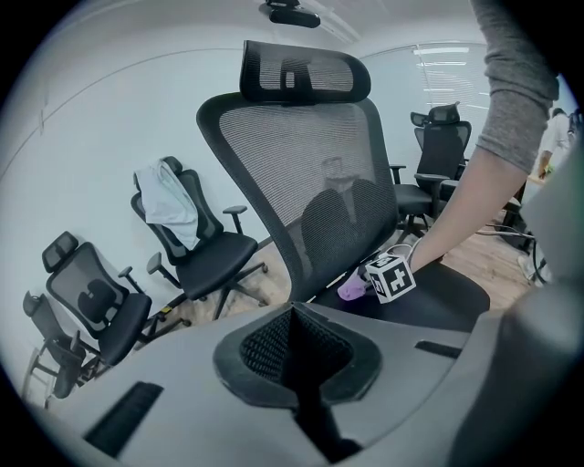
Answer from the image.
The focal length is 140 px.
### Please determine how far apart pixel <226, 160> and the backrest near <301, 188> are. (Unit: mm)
About 155 millimeters

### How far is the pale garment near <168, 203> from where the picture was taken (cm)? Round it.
About 70 centimeters

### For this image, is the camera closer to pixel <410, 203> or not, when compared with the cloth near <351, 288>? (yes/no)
No

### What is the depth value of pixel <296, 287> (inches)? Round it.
About 12 inches

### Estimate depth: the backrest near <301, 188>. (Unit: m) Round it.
About 0.28 meters

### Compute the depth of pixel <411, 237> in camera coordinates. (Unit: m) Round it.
About 1.00 meters

